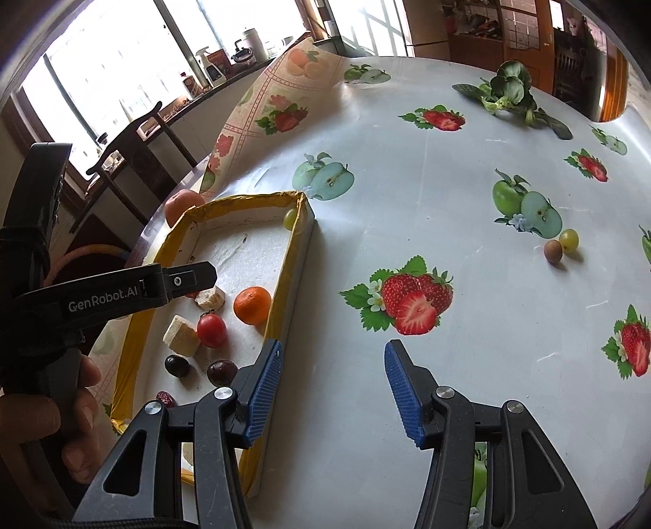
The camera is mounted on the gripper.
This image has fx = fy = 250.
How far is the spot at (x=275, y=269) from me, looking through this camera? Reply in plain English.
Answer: Looking through the camera, the spot at (x=275, y=269) is about 25.4 centimeters away.
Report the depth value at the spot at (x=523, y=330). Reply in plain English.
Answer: The spot at (x=523, y=330) appears at a camera distance of 15.5 centimeters.
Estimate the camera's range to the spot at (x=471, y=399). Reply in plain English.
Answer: Looking through the camera, the spot at (x=471, y=399) is about 14.4 centimeters away.
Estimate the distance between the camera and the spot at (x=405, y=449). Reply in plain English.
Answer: The depth at the spot at (x=405, y=449) is 13.9 centimeters.
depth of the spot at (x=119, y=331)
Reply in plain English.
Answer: From the lens, the spot at (x=119, y=331) is about 25.4 centimeters away.
